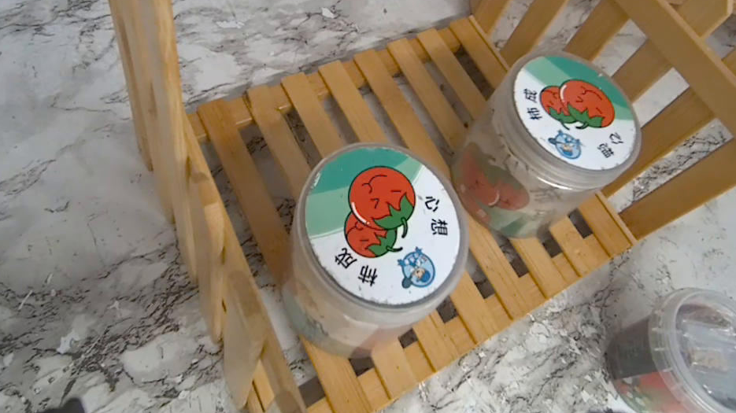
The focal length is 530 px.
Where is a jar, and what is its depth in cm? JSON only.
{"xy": [379, 219], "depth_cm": 24.8}
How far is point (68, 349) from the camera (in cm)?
29.2
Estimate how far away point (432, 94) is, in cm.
40.5
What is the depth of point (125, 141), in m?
0.359
